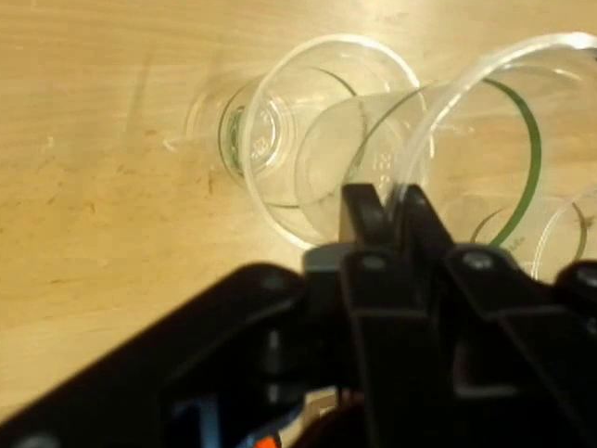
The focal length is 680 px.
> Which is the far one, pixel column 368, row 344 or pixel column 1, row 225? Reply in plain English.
Pixel column 1, row 225, it's more distant.
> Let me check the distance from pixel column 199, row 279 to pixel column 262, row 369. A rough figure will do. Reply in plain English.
The distance is about 274mm.
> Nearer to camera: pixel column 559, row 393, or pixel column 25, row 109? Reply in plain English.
Pixel column 559, row 393 is closer to the camera.
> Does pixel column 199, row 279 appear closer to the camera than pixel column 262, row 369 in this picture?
No.
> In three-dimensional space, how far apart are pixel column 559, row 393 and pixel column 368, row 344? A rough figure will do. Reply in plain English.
My estimate is 26mm.
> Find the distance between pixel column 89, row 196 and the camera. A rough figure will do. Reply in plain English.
Its depth is about 352mm.
